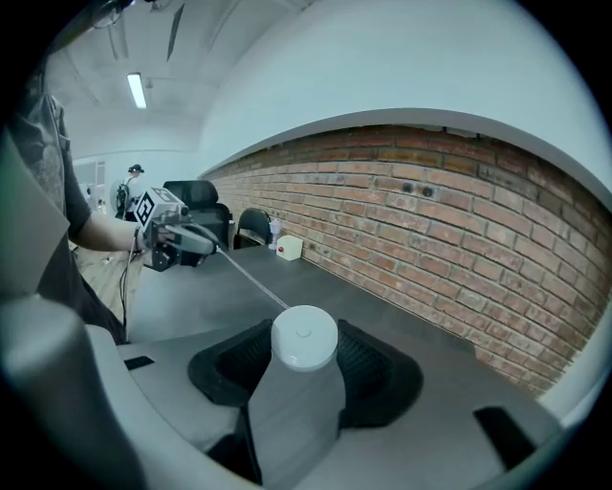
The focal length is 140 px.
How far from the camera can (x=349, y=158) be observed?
568 millimetres

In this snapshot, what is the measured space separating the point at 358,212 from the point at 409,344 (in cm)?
51.6

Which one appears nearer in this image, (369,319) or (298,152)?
(369,319)

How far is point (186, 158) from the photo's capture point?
96.28 inches

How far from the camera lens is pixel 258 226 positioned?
3.558 feet

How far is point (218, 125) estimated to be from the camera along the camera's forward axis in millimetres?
1507

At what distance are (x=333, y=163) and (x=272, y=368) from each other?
2.592 feet

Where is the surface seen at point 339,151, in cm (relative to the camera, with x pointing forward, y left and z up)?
(59.2, -15.7, 43.4)

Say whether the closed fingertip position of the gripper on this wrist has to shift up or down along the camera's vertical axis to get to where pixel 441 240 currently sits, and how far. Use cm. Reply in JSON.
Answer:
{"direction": "up", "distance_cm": 7.0}

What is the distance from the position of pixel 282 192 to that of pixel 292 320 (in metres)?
0.92

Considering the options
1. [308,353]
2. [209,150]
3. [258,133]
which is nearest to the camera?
[308,353]

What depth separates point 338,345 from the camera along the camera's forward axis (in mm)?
92

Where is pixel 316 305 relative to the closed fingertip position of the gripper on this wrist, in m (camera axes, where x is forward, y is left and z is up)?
(0.383, -0.042, -0.159)

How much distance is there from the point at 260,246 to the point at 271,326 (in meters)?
0.88

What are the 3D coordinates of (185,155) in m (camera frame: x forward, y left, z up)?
(2.381, 2.726, 2.037)

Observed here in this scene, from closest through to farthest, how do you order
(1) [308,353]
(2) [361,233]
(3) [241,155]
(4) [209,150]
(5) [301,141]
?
(1) [308,353] < (2) [361,233] < (5) [301,141] < (3) [241,155] < (4) [209,150]

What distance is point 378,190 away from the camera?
512mm

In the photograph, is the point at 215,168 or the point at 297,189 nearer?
the point at 297,189

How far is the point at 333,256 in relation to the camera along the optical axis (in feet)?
2.32

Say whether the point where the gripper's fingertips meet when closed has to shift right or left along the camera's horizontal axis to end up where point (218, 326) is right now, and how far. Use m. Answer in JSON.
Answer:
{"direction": "left", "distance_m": 0.239}

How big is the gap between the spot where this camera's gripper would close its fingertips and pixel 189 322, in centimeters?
42.9

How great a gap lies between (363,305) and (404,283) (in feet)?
0.59

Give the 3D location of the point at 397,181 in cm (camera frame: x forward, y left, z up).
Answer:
(45.6, -33.6, 23.7)

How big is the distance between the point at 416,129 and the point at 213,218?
114.0 centimetres

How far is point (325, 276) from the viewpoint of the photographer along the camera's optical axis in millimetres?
686

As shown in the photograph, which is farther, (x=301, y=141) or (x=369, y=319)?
(x=301, y=141)

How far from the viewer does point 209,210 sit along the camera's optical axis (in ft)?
2.74
